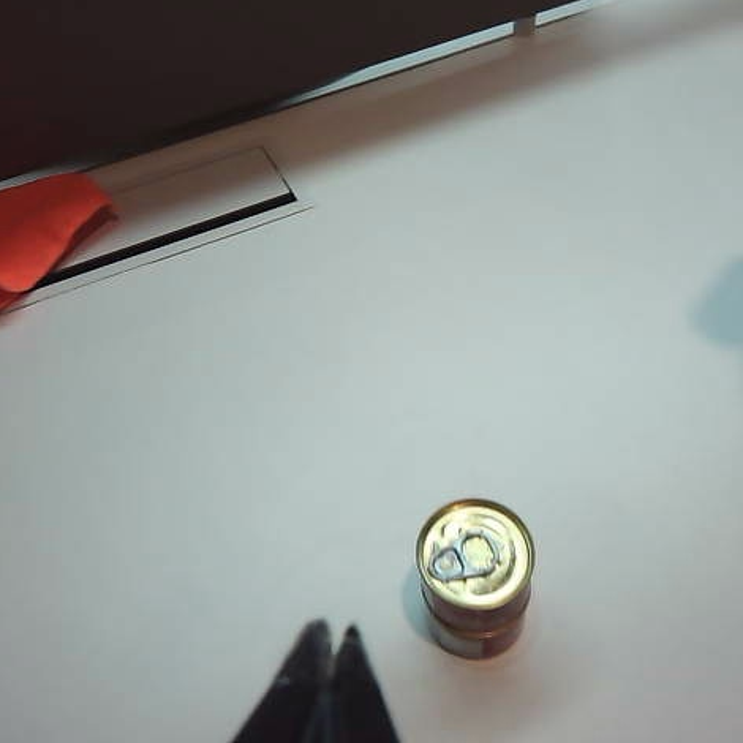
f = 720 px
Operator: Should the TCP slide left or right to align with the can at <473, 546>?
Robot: Right.
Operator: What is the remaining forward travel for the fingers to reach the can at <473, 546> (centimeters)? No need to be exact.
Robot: Approx. 19 cm.
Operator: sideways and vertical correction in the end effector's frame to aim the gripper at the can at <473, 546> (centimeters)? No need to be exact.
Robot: 4 cm right / 15 cm down.
